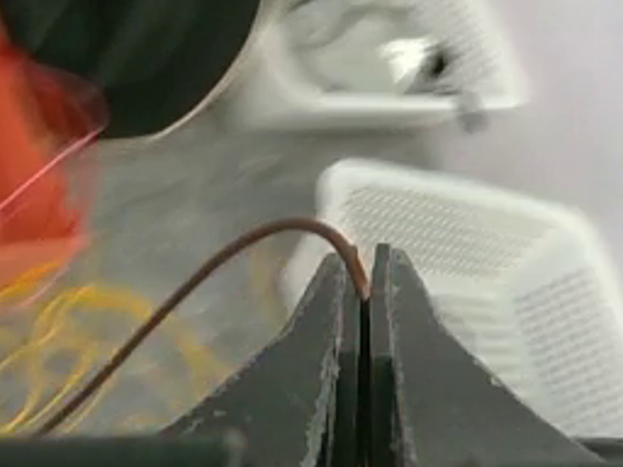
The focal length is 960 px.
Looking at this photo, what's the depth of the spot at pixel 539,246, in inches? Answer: Around 34.6 inches.
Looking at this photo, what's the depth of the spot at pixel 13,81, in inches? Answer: Around 22.5 inches.
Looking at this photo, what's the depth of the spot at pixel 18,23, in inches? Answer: Around 24.7 inches.
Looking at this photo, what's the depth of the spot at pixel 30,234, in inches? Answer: Around 22.9 inches.
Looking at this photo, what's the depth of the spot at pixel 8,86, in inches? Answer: Around 22.6 inches.
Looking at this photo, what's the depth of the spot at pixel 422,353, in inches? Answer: Around 3.9 inches.
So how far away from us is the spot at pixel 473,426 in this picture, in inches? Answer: Around 3.2 inches.
